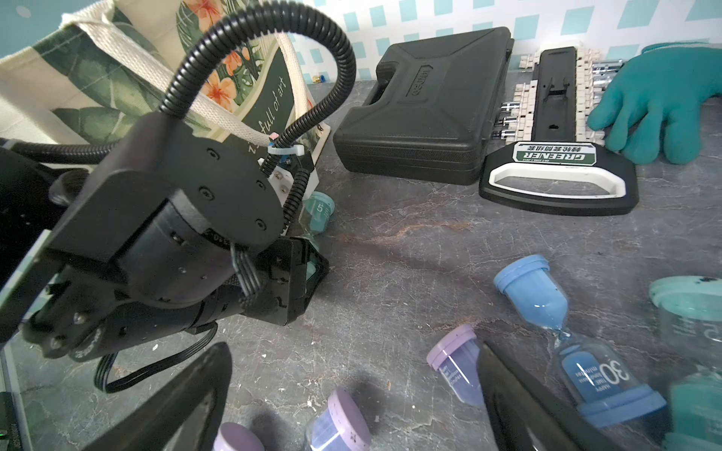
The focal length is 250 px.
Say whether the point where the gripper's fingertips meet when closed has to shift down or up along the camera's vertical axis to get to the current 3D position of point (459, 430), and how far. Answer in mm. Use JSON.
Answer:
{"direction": "down", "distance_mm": 98}

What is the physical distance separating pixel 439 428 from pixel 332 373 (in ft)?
0.325

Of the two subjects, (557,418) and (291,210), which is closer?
(557,418)

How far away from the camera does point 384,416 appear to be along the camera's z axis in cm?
20.9

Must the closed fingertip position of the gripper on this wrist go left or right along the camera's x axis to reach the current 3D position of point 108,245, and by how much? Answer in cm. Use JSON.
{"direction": "left", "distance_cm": 10.0}

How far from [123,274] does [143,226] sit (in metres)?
0.027

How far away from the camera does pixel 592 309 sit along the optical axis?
7.95 inches

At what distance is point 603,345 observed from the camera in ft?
0.533

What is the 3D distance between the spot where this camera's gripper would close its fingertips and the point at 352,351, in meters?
0.166

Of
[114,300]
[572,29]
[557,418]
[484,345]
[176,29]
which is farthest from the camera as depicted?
[572,29]

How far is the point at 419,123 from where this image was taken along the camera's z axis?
0.299 meters

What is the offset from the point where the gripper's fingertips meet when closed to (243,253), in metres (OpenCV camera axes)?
(-0.050, -0.037, 0.015)

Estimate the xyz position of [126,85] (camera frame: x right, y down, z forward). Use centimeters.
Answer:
(-16.7, -9.1, 18.3)

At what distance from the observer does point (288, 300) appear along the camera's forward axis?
0.207 m

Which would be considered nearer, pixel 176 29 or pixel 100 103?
pixel 100 103

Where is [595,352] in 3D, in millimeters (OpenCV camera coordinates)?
(153, 80, 160)

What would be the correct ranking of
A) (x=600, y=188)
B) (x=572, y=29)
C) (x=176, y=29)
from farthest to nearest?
(x=572, y=29) → (x=600, y=188) → (x=176, y=29)

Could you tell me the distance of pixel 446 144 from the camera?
0.272 m

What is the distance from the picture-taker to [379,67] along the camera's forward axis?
416 millimetres

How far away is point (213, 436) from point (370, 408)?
16.6 cm

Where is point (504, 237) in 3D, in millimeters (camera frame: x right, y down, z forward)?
(152, 18, 257)

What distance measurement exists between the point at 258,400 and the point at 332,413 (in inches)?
4.25

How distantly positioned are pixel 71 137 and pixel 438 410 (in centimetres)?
31.9

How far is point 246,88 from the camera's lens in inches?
10.52

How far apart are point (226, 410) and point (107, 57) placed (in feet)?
0.973

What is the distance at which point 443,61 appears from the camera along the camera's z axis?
13.92 inches

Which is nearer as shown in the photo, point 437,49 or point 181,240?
point 181,240
